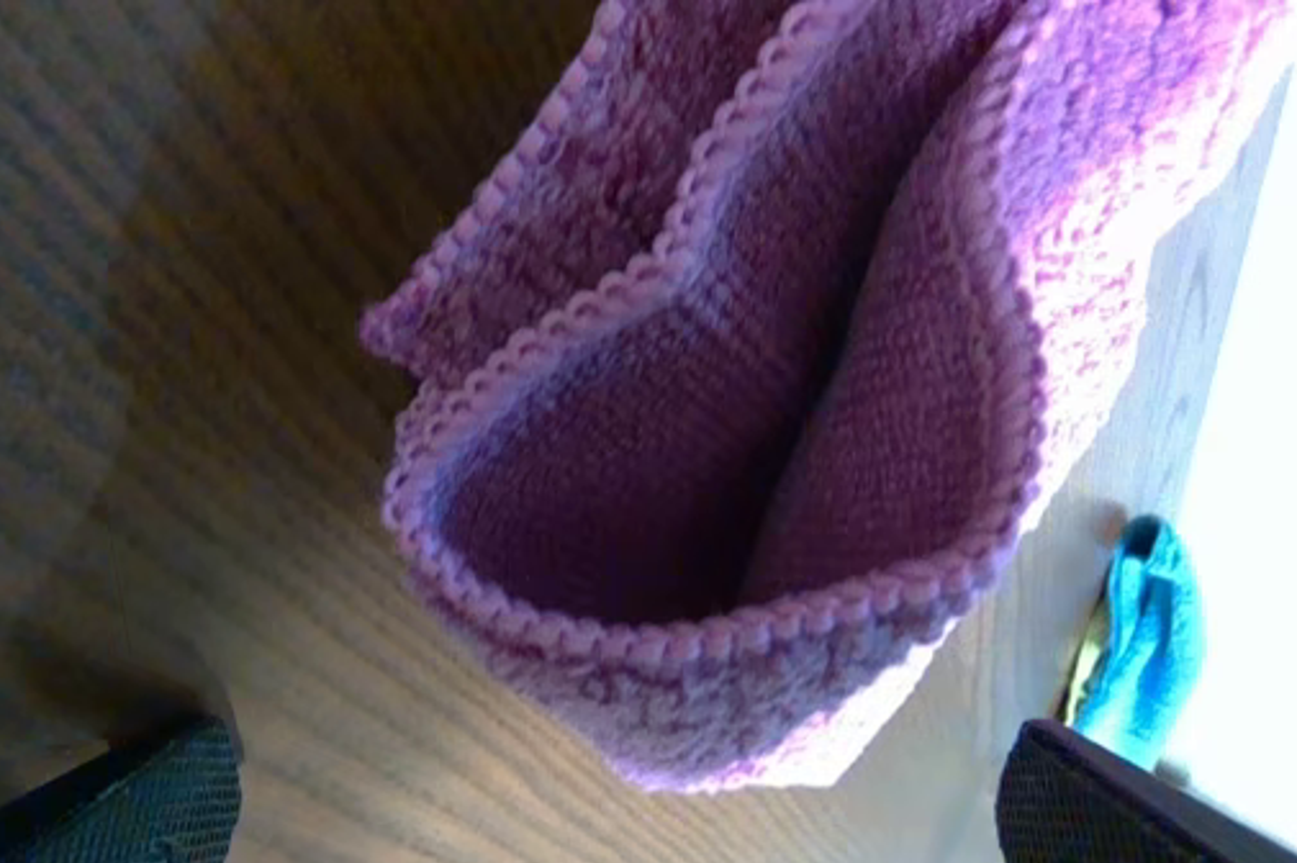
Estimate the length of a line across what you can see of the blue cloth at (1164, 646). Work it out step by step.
True size ≈ 5.9 cm
Edge pixels: (1111, 634), (1204, 655)
Apparent size = √((1204 - 1111)² + (655 - 634)²) = 95 px
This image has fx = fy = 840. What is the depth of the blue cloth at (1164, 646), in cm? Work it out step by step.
Distance from the camera = focal length · true size / apparent size = 840 · 5.9 / 95 = 52.2 cm
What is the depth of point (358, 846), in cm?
12.6
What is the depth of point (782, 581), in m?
0.093
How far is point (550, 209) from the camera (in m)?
0.077
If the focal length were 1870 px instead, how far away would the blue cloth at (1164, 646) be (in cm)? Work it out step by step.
Distance from the camera = focal length · true size / apparent size = 1870 · 5.9 / 95 = 116.1 cm
